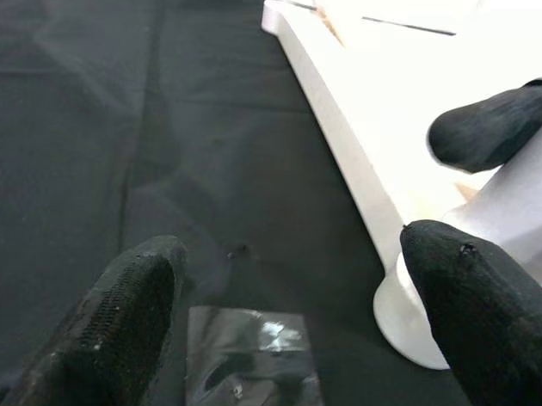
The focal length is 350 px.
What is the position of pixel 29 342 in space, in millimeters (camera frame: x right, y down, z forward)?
(-97, 56, 141)

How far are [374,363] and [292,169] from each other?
0.466ft

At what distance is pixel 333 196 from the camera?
0.244 meters

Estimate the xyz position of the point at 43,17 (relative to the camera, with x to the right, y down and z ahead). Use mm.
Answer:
(-242, -197, 374)

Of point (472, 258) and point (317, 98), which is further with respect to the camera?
point (317, 98)

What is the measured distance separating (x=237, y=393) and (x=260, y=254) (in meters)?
0.074

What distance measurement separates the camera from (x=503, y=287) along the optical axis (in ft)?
0.211

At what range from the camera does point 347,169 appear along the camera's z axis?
25.6cm

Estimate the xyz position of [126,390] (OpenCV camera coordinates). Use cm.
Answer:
(-2.6, 3.4, 6.4)

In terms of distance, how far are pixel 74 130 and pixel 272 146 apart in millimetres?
141

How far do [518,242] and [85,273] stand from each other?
18.1cm

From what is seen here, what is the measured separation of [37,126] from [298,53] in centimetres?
26.0

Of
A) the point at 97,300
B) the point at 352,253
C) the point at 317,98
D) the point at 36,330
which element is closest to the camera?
the point at 97,300

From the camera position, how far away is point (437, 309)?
0.082m

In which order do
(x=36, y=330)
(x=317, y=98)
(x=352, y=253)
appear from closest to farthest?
(x=36, y=330)
(x=352, y=253)
(x=317, y=98)

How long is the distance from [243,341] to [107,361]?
4.08 inches

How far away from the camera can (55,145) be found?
0.748ft

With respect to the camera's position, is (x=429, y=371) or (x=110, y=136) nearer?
(x=429, y=371)

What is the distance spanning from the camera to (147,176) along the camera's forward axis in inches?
8.78

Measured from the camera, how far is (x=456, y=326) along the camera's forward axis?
7.5 centimetres

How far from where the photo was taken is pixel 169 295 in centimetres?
8.7

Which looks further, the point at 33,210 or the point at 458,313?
the point at 33,210

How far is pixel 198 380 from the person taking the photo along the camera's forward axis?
0.142 meters
